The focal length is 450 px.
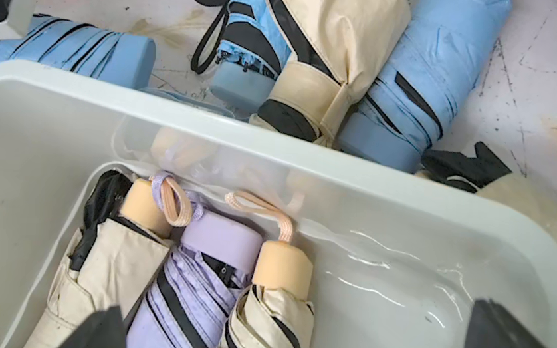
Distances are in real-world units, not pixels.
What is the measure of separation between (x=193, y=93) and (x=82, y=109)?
0.15m

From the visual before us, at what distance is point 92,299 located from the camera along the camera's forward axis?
0.922 feet

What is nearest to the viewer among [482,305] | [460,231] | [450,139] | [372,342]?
[482,305]

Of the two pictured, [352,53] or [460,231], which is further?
[352,53]

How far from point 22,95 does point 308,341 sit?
20.1 cm

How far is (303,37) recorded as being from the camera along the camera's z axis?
0.920 ft

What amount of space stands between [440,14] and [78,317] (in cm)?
29.2

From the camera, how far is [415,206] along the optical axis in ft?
0.55

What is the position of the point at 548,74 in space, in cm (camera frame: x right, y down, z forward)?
(19.7, -6.8, 31.3)

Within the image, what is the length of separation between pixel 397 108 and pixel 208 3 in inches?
7.89

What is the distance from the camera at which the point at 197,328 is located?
0.921ft

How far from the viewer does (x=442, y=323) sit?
0.948 ft

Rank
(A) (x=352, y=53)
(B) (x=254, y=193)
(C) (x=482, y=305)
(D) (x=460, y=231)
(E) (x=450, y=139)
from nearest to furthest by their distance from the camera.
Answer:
(C) (x=482, y=305), (D) (x=460, y=231), (B) (x=254, y=193), (A) (x=352, y=53), (E) (x=450, y=139)

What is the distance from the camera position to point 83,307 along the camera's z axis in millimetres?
279

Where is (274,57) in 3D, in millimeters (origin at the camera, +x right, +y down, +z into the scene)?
(-3, -82, 324)

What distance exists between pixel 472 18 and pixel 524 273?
19.6cm

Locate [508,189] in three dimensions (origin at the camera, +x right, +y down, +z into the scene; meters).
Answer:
(0.125, 0.006, 0.244)

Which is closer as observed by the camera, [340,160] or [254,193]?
[340,160]

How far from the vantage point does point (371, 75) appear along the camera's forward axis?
0.955ft

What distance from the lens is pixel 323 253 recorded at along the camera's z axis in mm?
303

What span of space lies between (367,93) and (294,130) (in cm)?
6.8

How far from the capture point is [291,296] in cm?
26.2
